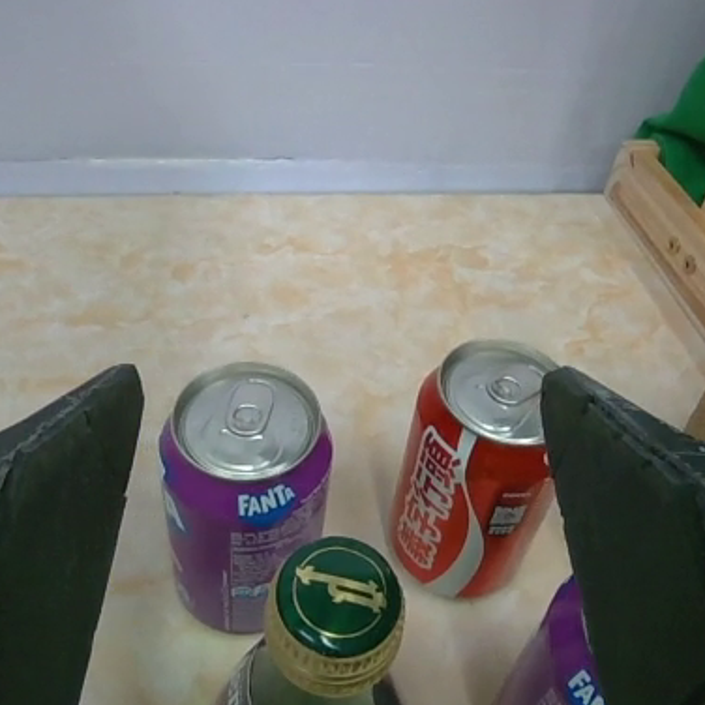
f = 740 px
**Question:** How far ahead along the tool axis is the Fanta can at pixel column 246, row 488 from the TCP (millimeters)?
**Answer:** 27 mm more.

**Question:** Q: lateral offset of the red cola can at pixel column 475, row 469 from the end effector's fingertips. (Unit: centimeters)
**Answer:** Roughly 5.0 cm to the right.

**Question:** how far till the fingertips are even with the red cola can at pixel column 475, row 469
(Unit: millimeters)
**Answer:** 44 mm along the approach axis.

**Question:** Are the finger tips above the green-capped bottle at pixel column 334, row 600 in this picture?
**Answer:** Yes.

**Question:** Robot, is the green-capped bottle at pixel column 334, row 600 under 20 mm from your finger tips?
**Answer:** No

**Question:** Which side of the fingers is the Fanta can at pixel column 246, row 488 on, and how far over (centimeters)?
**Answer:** From here, 3.2 cm to the left.

